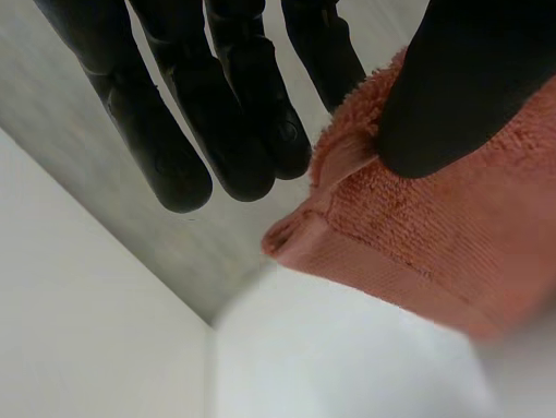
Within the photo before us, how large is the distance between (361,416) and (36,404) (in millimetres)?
266

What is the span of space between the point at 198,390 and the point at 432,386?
33.1cm

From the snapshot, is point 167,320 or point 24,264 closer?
point 24,264

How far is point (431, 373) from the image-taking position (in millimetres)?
321

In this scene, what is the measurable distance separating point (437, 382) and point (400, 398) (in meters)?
0.03

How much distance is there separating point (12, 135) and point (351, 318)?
560 mm

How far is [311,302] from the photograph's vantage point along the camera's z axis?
0.54m

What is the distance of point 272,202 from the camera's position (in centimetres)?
72.0

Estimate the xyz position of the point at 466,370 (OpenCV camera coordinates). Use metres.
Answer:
(0.135, 0.116, 0.302)

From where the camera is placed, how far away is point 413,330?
1.212 feet

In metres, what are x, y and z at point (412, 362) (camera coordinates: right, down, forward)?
(0.109, 0.125, 0.343)

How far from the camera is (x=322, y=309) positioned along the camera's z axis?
0.51 meters

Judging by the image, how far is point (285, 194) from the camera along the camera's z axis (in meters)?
0.72

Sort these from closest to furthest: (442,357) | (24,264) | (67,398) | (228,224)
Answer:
(442,357) → (67,398) → (24,264) → (228,224)

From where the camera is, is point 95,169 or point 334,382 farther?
point 95,169

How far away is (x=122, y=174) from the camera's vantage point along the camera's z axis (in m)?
0.68

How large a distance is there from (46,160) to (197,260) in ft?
0.91

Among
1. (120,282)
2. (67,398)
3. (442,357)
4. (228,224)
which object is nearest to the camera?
(442,357)

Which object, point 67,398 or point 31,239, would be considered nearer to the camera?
point 67,398

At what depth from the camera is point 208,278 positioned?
29.03 inches

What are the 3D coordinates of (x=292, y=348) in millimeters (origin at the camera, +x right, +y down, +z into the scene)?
(17, 159, 487)

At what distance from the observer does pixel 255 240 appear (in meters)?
0.73
